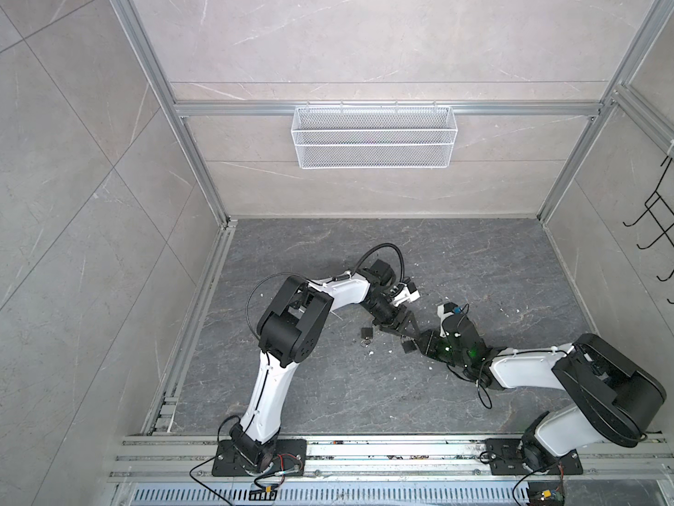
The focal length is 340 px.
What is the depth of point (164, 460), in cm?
76.2
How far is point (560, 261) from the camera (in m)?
1.170
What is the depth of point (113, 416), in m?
0.750
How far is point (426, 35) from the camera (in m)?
0.807
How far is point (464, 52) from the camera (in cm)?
83.9
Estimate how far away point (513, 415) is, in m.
0.815
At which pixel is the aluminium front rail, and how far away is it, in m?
(340, 471), 0.742 m
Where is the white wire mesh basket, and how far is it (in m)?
(321, 141), 0.903 m
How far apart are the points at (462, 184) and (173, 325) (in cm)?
101.7
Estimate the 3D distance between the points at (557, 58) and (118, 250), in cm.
115.8
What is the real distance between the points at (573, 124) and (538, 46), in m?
0.278
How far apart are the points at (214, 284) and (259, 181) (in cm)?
36.8
